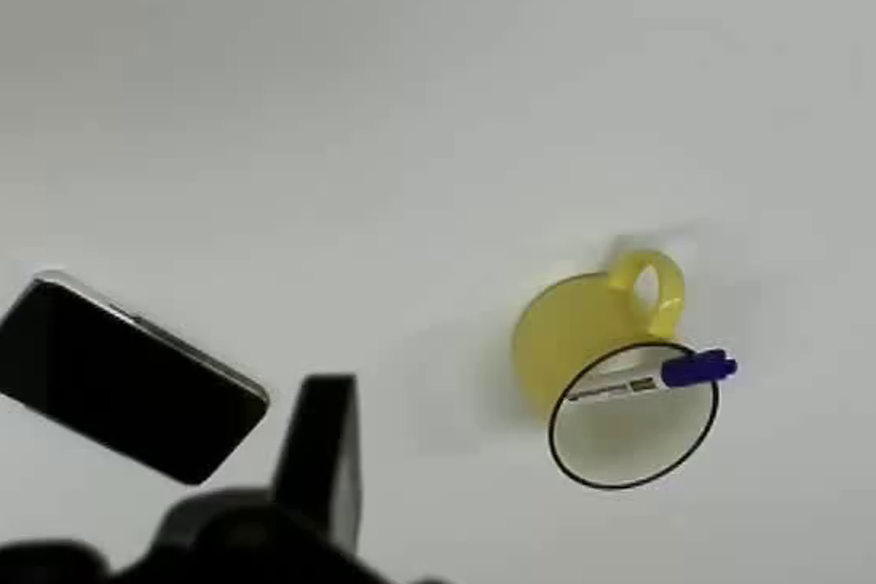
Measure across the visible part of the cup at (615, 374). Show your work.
Real size ≈ 12.1 cm
Opposite edges: (583, 274), (649, 481)
Apparent size = sqrt((649 - 583)^2 + (481 - 274)^2) = 217 px
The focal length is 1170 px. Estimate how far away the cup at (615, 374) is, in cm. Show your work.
Distance from the camera = focal length * real size / apparent size = 1170 * 12.1 / 217 = 65.2 cm
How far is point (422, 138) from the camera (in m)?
0.609
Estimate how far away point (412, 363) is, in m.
0.676
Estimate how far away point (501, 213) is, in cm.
64.4
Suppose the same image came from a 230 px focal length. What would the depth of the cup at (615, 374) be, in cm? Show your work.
Distance from the camera = focal length * real size / apparent size = 230 * 12.1 / 217 = 12.8 cm
